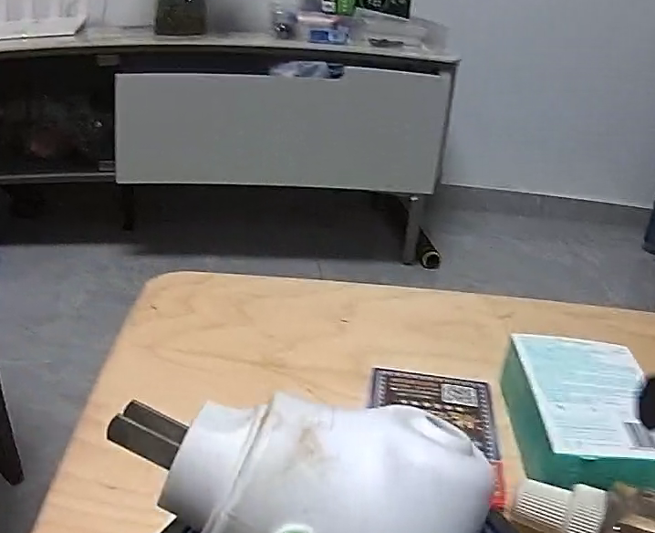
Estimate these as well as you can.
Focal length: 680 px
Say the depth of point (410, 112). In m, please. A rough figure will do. 1.25 m
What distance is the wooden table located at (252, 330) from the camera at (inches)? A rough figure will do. 15 in
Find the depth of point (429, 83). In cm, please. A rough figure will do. 122 cm
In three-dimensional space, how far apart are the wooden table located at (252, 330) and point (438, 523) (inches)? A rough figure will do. 11 in
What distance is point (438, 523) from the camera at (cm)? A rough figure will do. 12 cm
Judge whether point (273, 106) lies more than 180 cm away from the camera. No
